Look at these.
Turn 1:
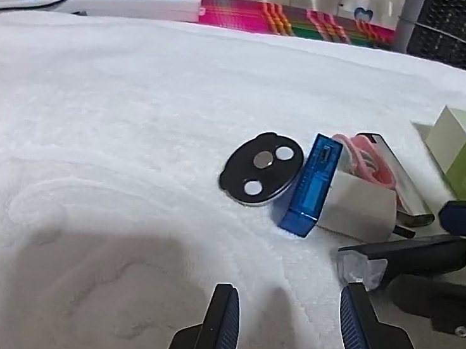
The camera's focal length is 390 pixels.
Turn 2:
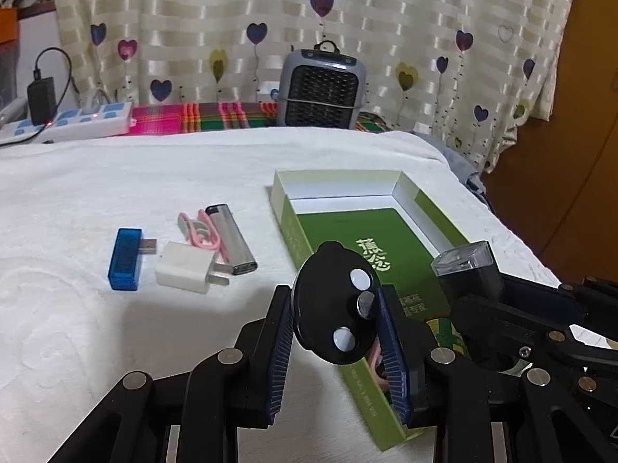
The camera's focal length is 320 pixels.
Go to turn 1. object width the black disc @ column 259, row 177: 4.6 cm
